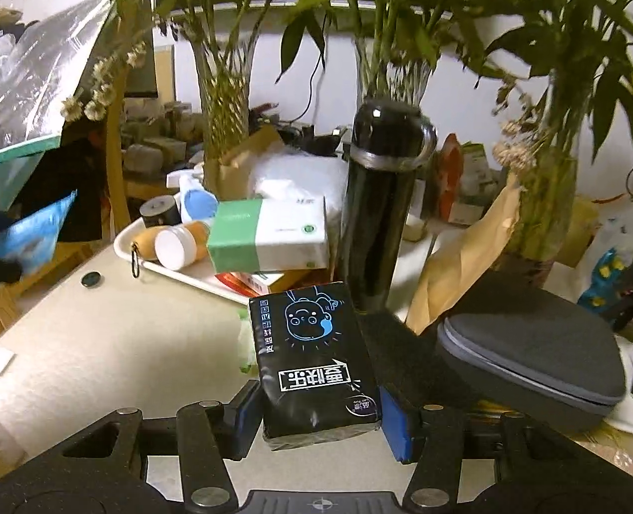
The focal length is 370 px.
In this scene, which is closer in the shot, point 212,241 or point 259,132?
point 212,241

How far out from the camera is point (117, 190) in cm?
76.4

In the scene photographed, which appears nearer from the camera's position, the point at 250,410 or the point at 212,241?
the point at 250,410

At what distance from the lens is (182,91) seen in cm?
114.4

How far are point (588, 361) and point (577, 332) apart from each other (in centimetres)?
4.2

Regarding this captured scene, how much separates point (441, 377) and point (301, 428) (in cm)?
22.3

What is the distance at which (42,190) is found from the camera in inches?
22.17

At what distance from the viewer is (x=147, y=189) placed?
91.1cm

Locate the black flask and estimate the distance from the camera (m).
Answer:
[380, 204], 0.337 m

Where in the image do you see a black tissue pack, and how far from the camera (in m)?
[315, 364], 0.128 m

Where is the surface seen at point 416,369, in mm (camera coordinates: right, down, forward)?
(88, 97, 309)

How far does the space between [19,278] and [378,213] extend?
0.309 meters

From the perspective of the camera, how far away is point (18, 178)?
51.8 centimetres

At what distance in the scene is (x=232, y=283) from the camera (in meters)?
0.461

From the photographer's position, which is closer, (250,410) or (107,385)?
(250,410)

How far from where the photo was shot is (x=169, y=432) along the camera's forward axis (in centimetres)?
8.2

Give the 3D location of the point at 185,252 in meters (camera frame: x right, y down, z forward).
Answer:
(-0.160, -0.008, 0.443)

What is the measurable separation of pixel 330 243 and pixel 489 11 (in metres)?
0.345

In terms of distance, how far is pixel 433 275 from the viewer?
39.5 centimetres
